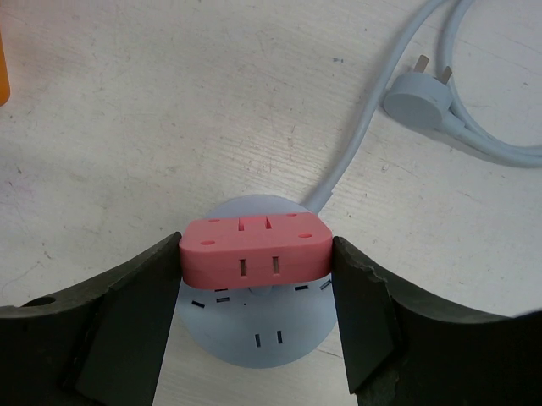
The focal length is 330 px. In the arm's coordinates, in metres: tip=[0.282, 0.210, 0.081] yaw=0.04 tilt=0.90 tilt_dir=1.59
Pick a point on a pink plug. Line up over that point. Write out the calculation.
Pink plug: at (255, 249)
Where the gripper would land: (257, 244)
Offset right in the picture: about 0.000 m
Offset up in the picture: about 0.000 m
Picture right, in the arm's axes = (cos(yaw), sin(yaw)) = (cos(0.04), sin(0.04)) = (0.999, 0.040)
Picture up, in the arm's axes = (-sin(yaw), cos(yaw)) = (-0.040, 0.999)
Move = offset right * picture right + offset up * picture up = 0.000 * (0.999, 0.040) + 0.000 * (-0.040, 0.999) = (0.000, 0.000) m
Goal = tip + move = (0.282, 0.210) + (0.000, 0.000) = (0.282, 0.210) m
Length of the move = sqrt(0.000^2 + 0.000^2) = 0.000 m
Lined up already (within 0.02 m)? 0.000 < 0.02, so yes
